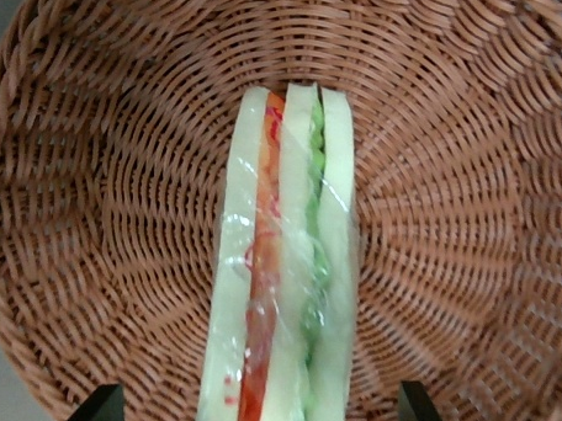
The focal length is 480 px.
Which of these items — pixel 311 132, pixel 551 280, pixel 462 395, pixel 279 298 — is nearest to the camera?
pixel 279 298

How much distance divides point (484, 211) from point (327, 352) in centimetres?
11.9

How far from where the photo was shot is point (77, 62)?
214 mm

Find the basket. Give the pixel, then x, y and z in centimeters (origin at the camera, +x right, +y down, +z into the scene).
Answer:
(520, 206), at (11.7, -0.2, 22.3)

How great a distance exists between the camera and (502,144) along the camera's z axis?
0.218 metres

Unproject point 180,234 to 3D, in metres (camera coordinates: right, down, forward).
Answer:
(-0.050, 0.012, 0.250)

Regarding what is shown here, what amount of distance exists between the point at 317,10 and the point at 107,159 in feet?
0.415

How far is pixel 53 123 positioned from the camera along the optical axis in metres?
0.224

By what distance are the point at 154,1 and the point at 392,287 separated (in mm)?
174

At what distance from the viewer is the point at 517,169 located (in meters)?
0.220

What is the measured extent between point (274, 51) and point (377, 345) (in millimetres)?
159

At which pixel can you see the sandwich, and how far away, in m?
[281,291], 0.162 m

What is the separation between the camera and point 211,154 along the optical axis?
0.771 feet

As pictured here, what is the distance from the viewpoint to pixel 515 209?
0.226 metres

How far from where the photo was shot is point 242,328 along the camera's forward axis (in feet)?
0.513

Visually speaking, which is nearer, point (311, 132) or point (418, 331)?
point (311, 132)

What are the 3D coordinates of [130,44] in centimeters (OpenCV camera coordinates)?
(-6.7, -7.5, 22.0)

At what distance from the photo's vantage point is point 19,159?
0.720 ft

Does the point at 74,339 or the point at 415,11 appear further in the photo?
the point at 74,339
